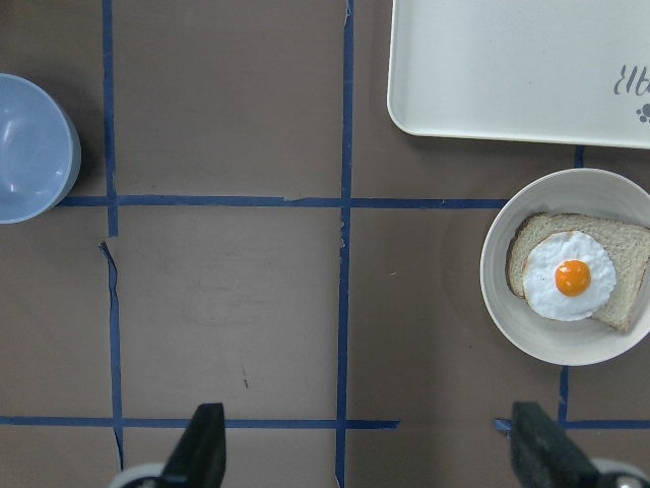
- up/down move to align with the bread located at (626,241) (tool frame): up by 2.8cm
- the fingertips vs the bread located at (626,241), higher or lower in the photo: lower
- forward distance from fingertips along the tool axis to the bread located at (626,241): 31.9cm
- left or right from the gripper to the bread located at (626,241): right
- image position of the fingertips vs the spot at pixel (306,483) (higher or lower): higher
